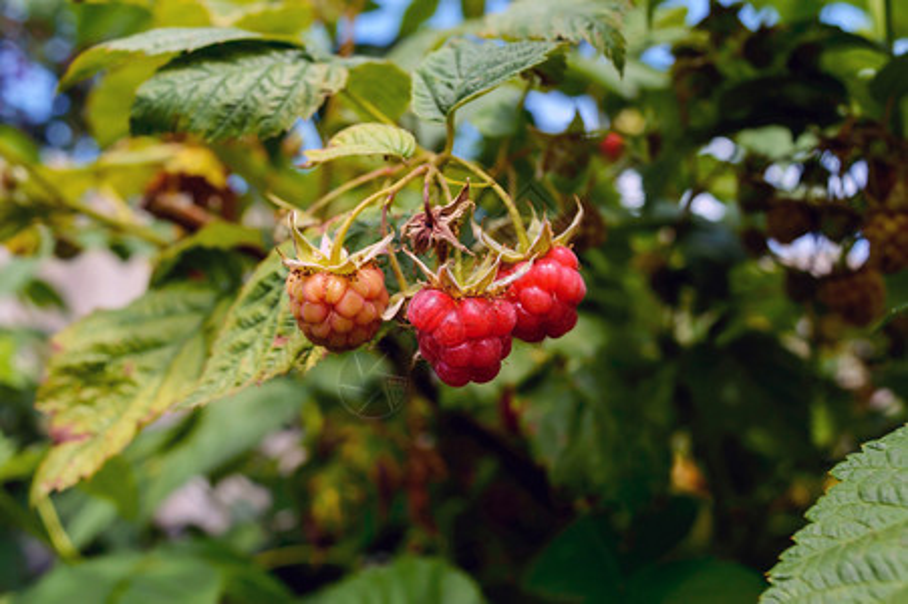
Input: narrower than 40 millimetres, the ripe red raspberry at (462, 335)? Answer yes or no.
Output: Yes.
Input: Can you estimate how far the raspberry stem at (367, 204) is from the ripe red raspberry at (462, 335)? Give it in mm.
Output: 28 millimetres.
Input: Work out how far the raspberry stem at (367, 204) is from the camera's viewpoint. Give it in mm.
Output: 170 millimetres.
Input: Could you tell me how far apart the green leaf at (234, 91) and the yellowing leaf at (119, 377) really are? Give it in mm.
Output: 75 millimetres.
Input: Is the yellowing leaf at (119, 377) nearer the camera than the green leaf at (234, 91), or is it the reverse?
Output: The green leaf.
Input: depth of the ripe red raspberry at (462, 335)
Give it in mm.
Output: 162 millimetres.
